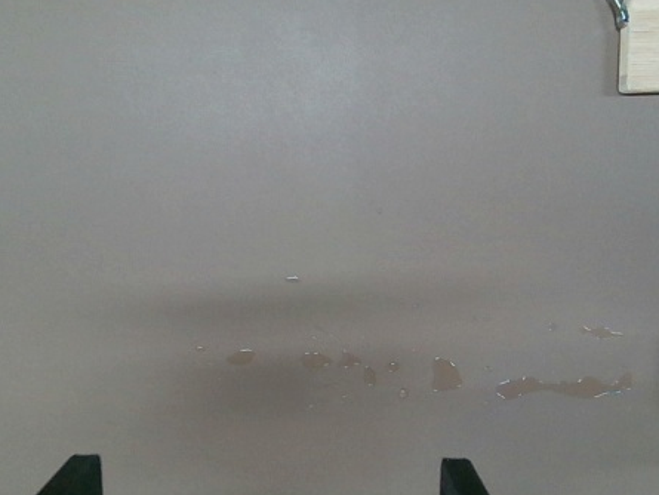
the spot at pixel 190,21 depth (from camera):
53 centimeters.
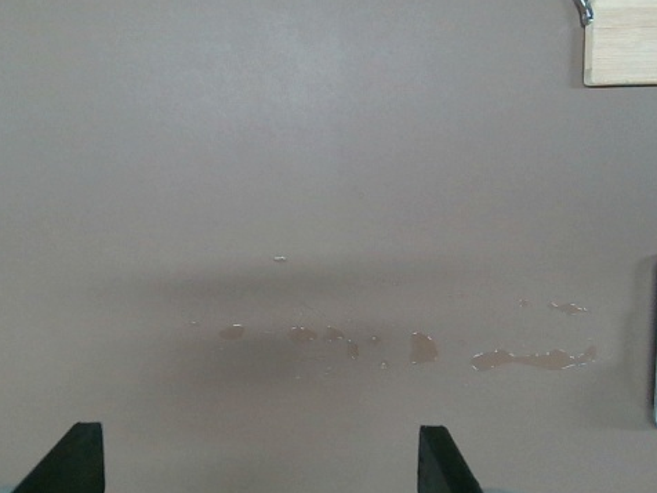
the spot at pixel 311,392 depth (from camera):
59 centimeters.
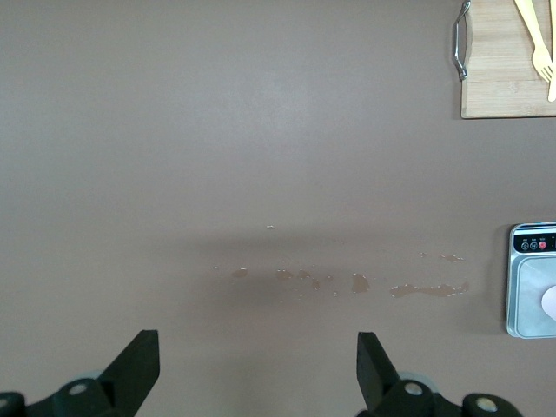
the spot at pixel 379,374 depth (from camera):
12 centimeters.
